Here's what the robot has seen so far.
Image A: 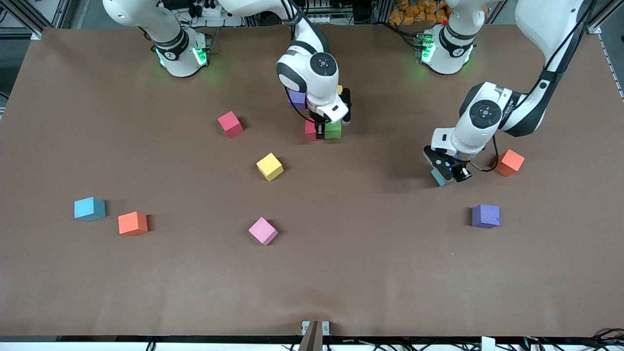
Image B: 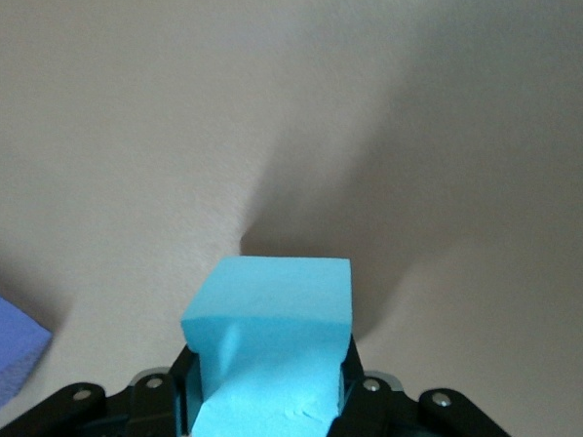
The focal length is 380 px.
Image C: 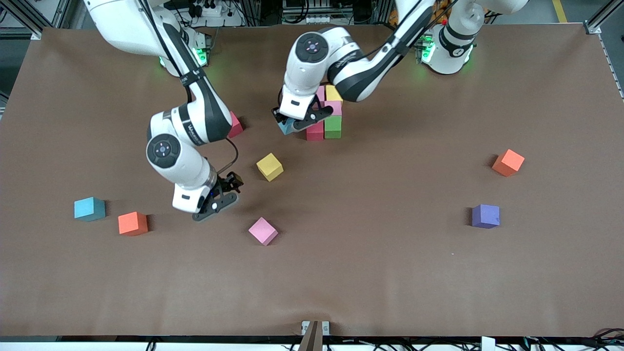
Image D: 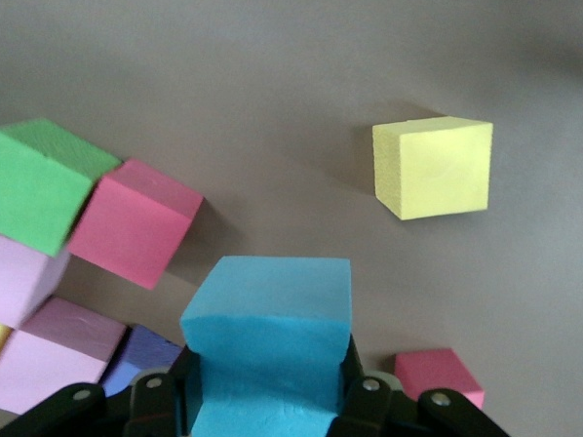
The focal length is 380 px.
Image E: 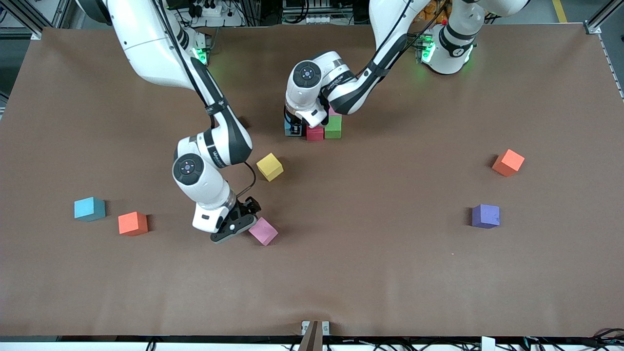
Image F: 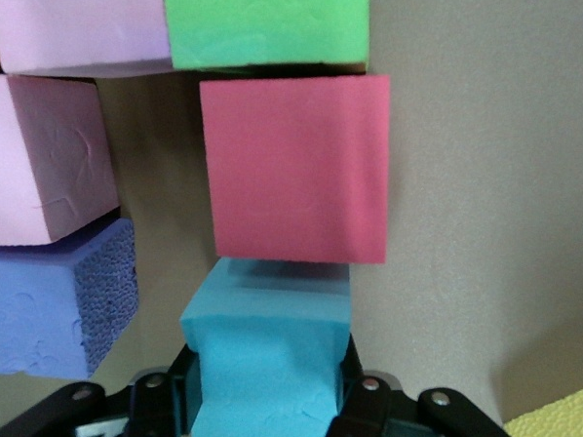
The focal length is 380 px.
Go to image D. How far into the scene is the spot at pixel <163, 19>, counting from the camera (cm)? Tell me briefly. The depth is 25.4cm.
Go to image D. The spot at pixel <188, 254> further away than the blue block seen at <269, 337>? yes
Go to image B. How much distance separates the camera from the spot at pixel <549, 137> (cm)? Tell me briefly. 17.1cm.
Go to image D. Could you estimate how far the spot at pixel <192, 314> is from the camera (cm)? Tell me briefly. I'd say 13.1cm.
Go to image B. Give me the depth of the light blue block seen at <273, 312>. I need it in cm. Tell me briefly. Somewhere near 13.2cm.
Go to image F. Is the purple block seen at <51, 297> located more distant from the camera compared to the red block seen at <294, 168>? yes
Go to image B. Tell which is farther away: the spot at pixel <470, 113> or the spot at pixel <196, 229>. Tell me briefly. That would be the spot at pixel <196, 229>.
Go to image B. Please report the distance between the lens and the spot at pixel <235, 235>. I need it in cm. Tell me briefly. I'd say 19.9cm.
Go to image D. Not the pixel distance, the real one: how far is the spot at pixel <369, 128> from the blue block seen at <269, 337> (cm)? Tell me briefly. I get 21.0cm.
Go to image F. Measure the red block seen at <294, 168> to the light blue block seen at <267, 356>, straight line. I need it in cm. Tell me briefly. approx 6.9cm
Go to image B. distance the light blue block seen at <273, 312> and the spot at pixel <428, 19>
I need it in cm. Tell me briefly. Roughly 14.3cm.
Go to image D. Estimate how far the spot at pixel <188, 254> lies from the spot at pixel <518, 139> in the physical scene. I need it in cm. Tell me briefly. ~28.9cm
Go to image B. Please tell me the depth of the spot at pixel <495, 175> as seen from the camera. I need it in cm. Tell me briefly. 17.7cm or so.
